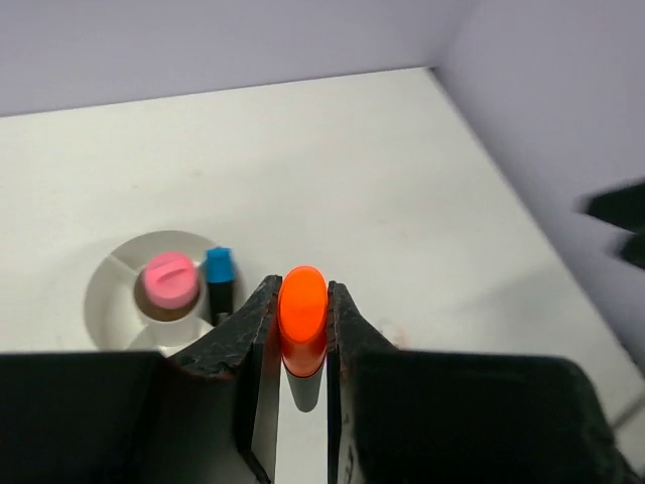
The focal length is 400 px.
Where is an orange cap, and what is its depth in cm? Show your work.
Location: (303, 291)
Edges: (279, 321), (325, 321)
Size in pixels = 325 − 279 = 46 px
True size ≈ 1.3 cm
Distance from the camera = focal length × true size ÷ size in pixels = 400 × 1.3 ÷ 46 = 11.3 cm
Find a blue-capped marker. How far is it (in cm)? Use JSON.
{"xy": [220, 274], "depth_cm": 39.8}
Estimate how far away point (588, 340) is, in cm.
60.9
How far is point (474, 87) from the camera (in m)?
0.780
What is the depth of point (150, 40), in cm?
51.0
